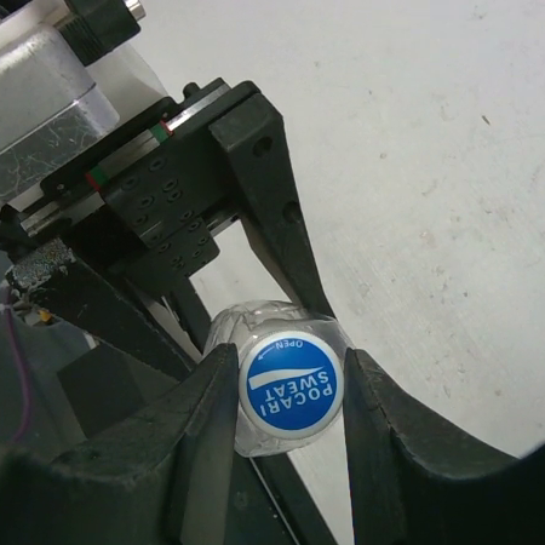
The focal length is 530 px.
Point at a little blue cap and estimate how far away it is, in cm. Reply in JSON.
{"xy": [291, 369], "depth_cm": 14.0}
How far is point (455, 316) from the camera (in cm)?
49.5
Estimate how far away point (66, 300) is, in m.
0.165
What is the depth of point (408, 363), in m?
0.493
